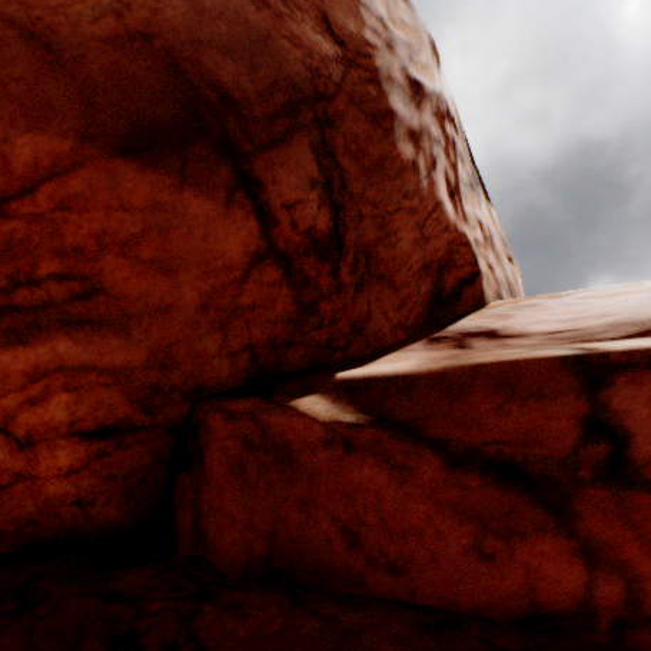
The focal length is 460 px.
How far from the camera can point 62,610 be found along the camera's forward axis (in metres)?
3.61

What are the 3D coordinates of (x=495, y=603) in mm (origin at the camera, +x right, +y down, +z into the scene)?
(1218, 1993, 3105)

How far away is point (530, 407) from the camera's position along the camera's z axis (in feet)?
13.1

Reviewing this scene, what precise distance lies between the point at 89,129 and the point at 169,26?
1421 millimetres

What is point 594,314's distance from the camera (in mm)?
5874

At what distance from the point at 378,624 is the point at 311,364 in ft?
11.2

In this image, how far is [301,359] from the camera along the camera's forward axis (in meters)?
5.99

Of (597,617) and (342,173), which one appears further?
(342,173)

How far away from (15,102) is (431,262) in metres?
5.35

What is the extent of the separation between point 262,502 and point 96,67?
4536 mm

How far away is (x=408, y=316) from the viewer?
6.73 metres

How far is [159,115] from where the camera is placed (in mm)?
4848

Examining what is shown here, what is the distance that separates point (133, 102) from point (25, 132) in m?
1.05

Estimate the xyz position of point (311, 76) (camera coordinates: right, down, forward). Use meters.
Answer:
(-0.16, -2.70, 5.36)

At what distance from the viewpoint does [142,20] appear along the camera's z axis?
498 centimetres

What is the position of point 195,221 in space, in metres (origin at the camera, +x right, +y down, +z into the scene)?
(-1.39, -1.08, 4.99)

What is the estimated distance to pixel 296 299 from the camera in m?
5.83

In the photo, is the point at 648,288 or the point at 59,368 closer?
the point at 59,368

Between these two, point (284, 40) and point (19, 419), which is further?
point (284, 40)

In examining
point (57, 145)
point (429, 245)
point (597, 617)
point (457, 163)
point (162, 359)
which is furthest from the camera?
point (457, 163)

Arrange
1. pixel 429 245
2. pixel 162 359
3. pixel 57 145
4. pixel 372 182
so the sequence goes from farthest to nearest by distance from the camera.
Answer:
pixel 429 245
pixel 372 182
pixel 162 359
pixel 57 145

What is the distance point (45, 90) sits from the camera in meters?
4.58

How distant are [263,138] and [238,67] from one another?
0.75 meters
